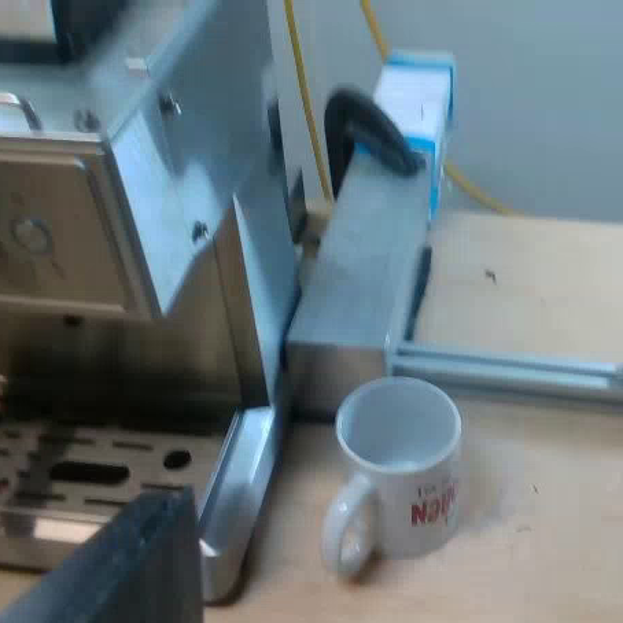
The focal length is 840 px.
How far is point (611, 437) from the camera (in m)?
0.663
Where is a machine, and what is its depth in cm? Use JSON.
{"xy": [121, 261], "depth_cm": 39.8}
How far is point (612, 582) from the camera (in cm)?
56.7
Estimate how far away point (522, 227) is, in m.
0.878
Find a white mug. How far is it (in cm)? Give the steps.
Location: (398, 424)
Edge pixels: (387, 556), (403, 378)
Span in the image = sqrt((403 - 387)^2 + (556 - 378)^2) = 179 px
Real span ≈ 12.3 cm
Depth = focal length * real span / span in the image = 840 * 12.3 / 179 = 57.7 cm
